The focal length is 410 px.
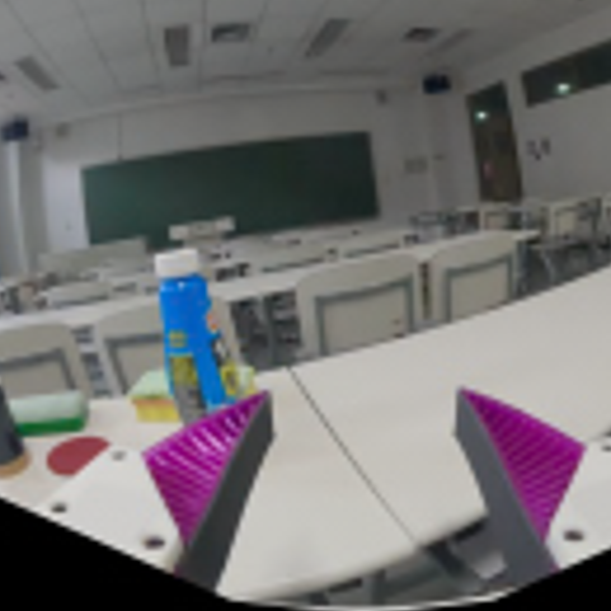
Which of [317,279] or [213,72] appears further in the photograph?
[213,72]

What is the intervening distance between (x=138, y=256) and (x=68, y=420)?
4207 millimetres

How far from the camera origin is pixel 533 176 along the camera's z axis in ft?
16.833

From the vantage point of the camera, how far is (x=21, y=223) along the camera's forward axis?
4895 mm

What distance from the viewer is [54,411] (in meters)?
0.454

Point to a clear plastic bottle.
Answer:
(185, 331)

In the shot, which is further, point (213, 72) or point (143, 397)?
point (213, 72)

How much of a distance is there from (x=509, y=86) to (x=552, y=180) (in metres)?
1.628

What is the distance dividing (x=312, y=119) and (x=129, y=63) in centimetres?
314.9

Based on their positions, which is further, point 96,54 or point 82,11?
point 96,54

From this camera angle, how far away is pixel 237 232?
19.495 ft

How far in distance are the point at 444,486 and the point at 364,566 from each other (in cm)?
9.9

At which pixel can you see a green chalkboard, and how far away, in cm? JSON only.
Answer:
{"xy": [232, 180], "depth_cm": 580.6}

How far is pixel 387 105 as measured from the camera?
6.253 metres

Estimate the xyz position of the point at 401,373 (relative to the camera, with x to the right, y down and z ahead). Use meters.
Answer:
(0.123, 0.091, 0.523)

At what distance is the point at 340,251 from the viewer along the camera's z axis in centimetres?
232.2

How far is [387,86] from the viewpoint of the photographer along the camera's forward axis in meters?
6.194

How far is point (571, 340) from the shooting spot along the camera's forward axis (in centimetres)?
48.7

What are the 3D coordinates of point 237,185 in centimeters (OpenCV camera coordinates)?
(-103.4, -172.6, 583.1)

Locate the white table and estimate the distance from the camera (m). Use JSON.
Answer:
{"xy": [448, 378], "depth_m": 0.480}
